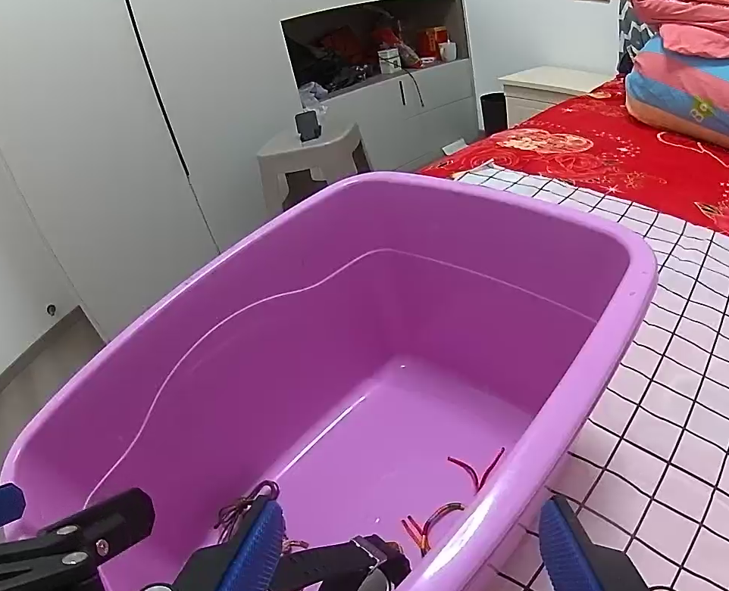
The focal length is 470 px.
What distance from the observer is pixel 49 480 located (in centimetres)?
23.2

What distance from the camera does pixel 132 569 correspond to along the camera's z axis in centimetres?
26.6

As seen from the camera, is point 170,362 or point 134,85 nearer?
point 170,362

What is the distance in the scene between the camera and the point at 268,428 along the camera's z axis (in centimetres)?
37.0

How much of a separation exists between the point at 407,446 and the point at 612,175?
2.138ft

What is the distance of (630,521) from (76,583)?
13.51 inches

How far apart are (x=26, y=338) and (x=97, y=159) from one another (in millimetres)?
1010

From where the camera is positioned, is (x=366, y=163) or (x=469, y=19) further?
(x=469, y=19)

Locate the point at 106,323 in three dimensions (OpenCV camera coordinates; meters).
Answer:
(-0.899, 0.053, 1.449)

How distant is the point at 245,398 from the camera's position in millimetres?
349

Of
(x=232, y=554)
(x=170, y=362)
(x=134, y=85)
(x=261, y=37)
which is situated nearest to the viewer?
(x=232, y=554)

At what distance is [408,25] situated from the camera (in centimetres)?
221.6

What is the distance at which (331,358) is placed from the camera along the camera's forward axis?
0.403 meters

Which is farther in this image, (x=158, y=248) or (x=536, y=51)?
(x=536, y=51)

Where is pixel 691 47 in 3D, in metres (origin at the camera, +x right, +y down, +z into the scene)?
(0.670, -0.602, 0.730)

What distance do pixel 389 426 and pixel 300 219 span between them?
19.2cm

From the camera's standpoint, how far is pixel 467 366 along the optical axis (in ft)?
1.298

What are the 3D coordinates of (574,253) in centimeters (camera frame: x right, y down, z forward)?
(12.7, -3.1, 26.8)

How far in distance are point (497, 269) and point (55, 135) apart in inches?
55.34

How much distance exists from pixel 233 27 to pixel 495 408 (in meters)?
1.552

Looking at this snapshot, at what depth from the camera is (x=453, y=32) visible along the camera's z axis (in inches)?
83.11

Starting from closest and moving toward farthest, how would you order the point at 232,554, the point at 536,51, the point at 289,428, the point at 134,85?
the point at 232,554 < the point at 289,428 < the point at 134,85 < the point at 536,51

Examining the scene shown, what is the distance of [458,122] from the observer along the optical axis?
228.9cm
